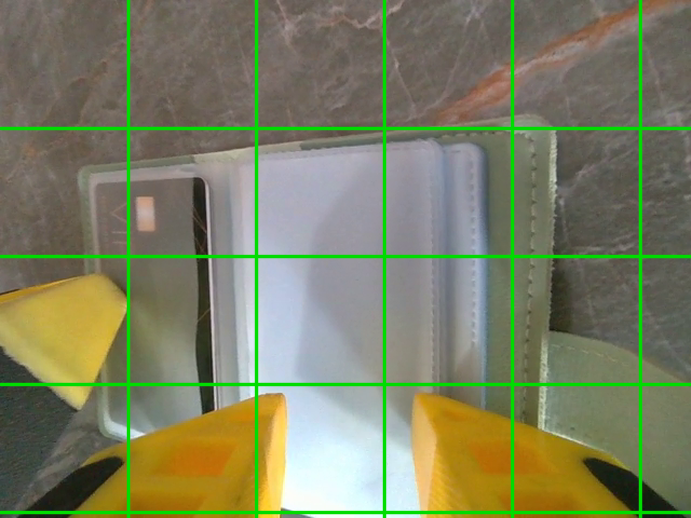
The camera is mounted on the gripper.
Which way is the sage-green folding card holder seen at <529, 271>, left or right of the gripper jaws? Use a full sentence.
To line up with the sage-green folding card holder seen at <529, 271>, the gripper must shift right.
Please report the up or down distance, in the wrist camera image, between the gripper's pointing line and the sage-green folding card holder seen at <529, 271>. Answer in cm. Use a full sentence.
Seen from the wrist camera, the sage-green folding card holder seen at <529, 271> sits off the gripper axis vertically, at 3.3 centimeters up.
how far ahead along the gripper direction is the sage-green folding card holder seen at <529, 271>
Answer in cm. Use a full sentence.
Ignoring sideways offset, the sage-green folding card holder seen at <529, 271> is ahead of the fingertips along the gripper's pointing direction by 0.5 centimeters.
